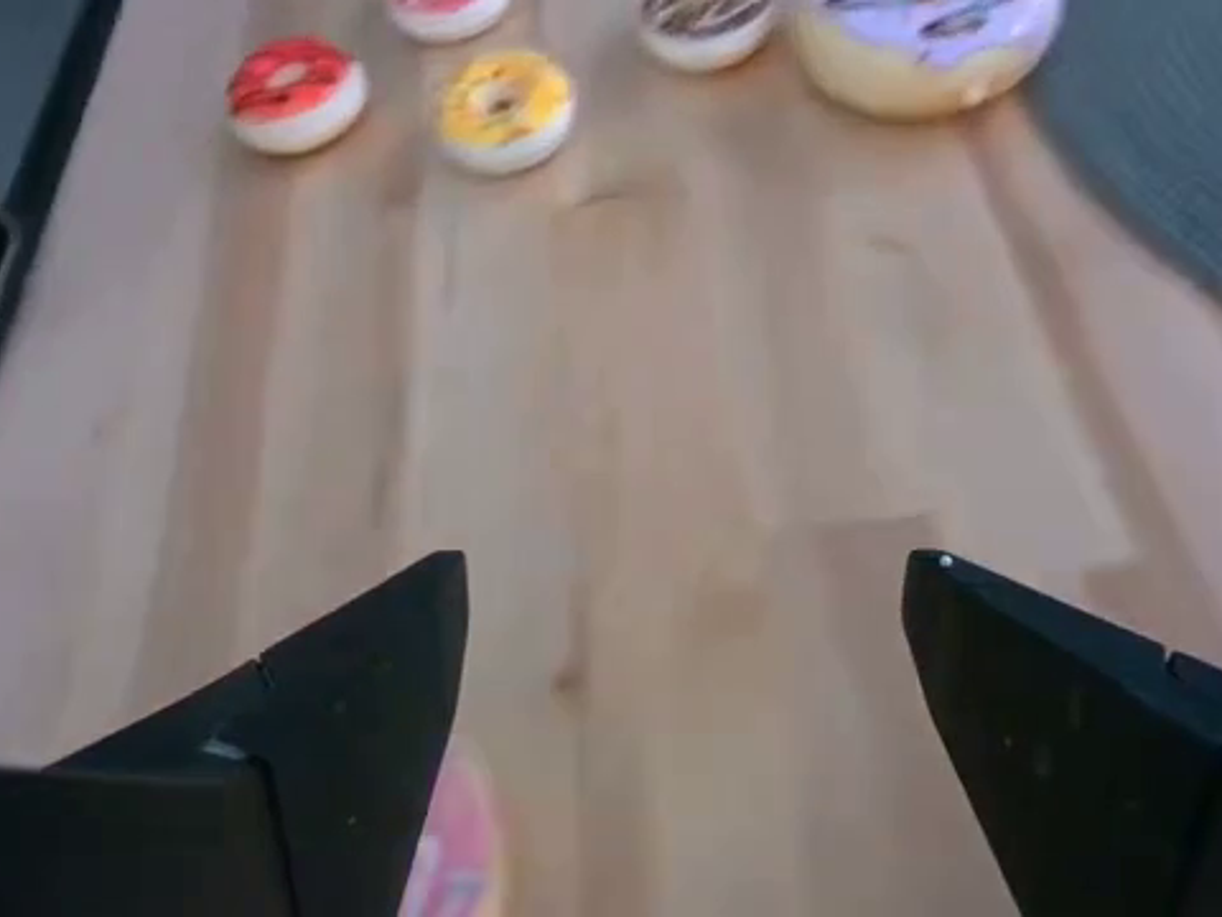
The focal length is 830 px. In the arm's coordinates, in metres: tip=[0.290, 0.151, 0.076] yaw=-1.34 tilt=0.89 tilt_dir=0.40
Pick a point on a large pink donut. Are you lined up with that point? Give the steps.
Large pink donut: pixel (462, 841)
Going straight down, the gripper lands at: (752, 728)
Offset right in the picture ≈ -0.065 m
Offset up in the picture ≈ -0.023 m
Picture right, in the arm's axes = (cos(yaw), sin(yaw)) = (cos(-1.34), sin(-1.34)) = (0.229, -0.973)
Picture up, in the arm's axes = (-sin(yaw), cos(yaw)) = (0.973, 0.229)
Move = offset right * picture right + offset up * picture up = -0.065 * (0.229, -0.973) + (-0.023) * (0.973, 0.229) = (-0.037, 0.058) m
New position = tip + move = (0.290, 0.151) + (-0.037, 0.058) = (0.253, 0.209) m
Distance to move = sqrt((-0.037)^2 + 0.058^2) = 0.069 m
Lined up (within 0.02 m)? 0.069 >= 0.02, so no
